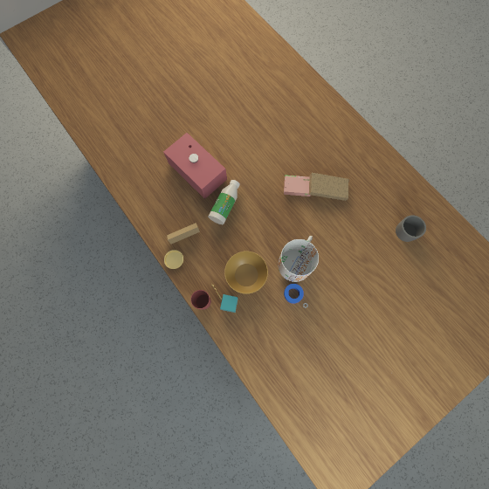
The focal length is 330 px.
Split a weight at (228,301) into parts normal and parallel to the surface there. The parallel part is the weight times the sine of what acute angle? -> Approx. 0°.
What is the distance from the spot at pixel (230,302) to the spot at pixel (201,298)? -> Approx. 10 centimetres.
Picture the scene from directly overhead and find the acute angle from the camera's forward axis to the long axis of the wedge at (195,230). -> Approx. 69°.
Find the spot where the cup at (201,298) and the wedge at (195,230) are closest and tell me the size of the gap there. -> Approx. 18 centimetres.
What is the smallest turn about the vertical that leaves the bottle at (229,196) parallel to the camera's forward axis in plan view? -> Approx. 28°.
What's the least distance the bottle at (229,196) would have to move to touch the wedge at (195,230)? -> Approx. 4 centimetres.
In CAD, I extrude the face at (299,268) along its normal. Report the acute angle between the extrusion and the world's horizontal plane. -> Approx. 90°.
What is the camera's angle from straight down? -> Approx. 16°.
